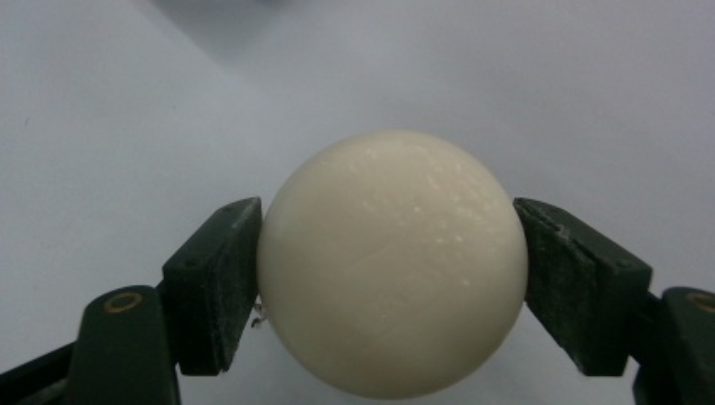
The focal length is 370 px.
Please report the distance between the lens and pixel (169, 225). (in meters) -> 0.158 meters.
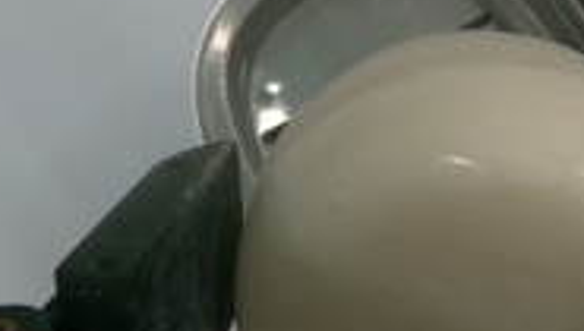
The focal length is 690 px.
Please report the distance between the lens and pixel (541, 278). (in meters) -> 0.075 meters.
